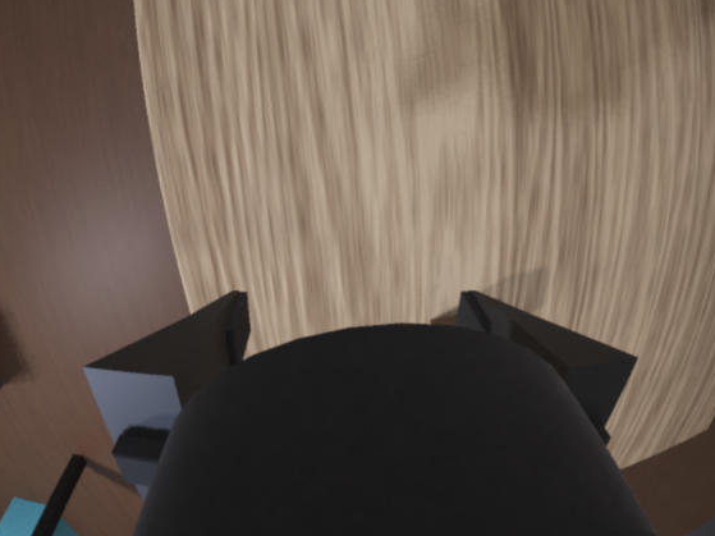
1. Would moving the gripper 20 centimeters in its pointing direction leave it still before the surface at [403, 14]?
no
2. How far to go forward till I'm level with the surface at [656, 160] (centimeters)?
13.4 centimeters in the pointing direction.
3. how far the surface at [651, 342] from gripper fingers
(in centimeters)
That's about 35.5 centimeters.
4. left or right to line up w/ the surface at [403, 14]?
That's right.
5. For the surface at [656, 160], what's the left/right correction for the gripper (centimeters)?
That's 24.2 centimeters right.
